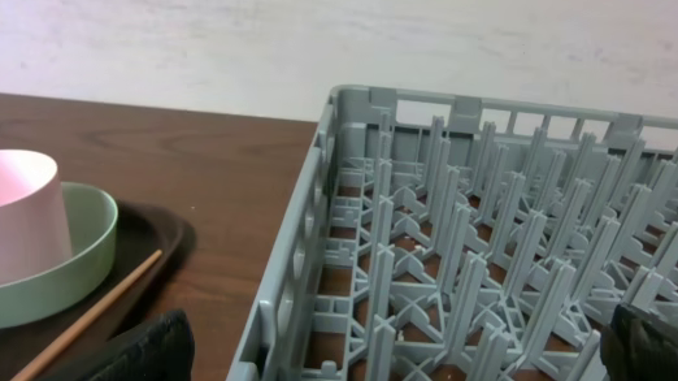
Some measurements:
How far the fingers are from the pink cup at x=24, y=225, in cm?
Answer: My estimate: 26.6 centimetres.
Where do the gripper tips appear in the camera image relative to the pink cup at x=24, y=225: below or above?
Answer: The gripper tips appear below the pink cup at x=24, y=225 in the camera image.
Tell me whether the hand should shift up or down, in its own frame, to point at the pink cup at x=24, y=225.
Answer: Move the gripper down.
